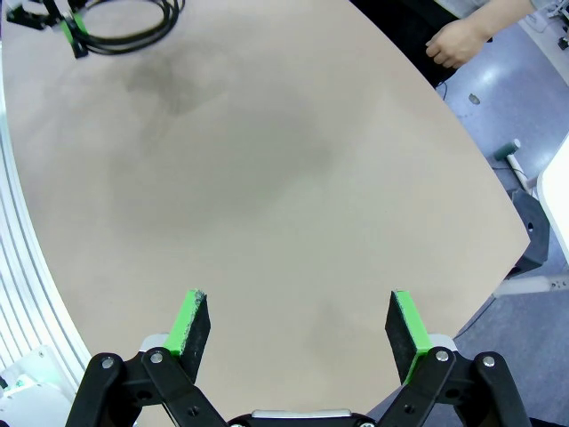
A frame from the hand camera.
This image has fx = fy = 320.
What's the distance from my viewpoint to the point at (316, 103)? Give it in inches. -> It's 16.0 inches away.
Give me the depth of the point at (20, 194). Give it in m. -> Maybe 0.462 meters.
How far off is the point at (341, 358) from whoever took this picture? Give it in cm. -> Somewhere near 33.7 centimeters.
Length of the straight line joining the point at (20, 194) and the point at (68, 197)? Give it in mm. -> Around 268 millimeters, point to point.
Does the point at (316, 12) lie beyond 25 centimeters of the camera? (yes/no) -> yes
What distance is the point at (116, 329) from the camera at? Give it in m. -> I'd say 0.312 meters.
